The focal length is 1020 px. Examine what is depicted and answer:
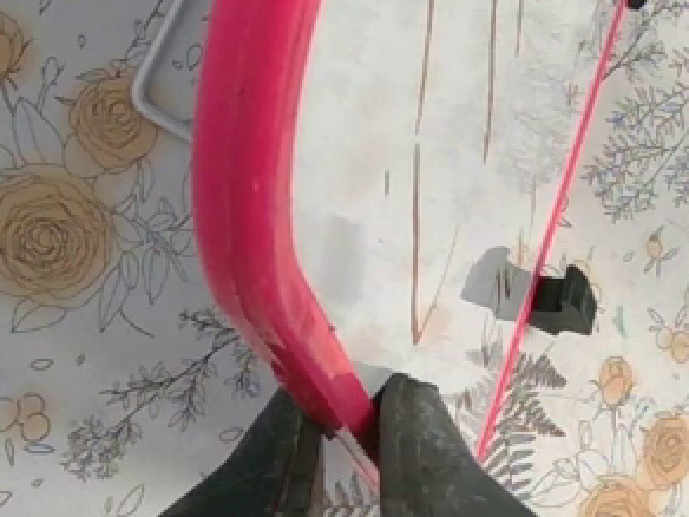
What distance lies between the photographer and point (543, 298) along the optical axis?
0.343 meters

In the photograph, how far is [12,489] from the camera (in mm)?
282

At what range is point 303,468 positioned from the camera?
0.343 feet

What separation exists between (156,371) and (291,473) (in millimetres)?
209

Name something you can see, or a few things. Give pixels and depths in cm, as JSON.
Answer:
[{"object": "whiteboard", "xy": [258, 102], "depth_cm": 8.6}]

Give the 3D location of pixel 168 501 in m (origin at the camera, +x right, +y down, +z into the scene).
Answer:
(-0.052, 0.072, 0.302)

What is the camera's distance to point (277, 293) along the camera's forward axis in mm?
99

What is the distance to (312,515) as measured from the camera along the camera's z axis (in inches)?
3.55

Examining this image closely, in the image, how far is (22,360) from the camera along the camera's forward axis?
0.286m

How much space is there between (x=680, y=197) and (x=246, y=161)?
1.181 ft

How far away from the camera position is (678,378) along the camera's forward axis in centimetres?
40.7

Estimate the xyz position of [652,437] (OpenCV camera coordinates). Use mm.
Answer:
(123, 71, 397)

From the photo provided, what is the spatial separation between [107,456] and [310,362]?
0.200m

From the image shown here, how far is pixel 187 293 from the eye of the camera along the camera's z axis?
0.310 metres

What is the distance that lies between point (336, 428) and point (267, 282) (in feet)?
0.103
